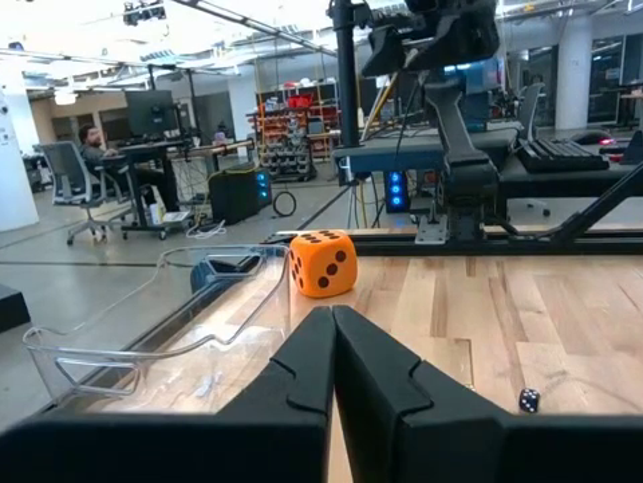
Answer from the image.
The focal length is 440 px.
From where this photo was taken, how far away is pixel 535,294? 0.57 m
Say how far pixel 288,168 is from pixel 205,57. 1.71 m
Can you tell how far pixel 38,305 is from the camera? 3.03 m
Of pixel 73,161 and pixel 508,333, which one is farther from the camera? pixel 73,161
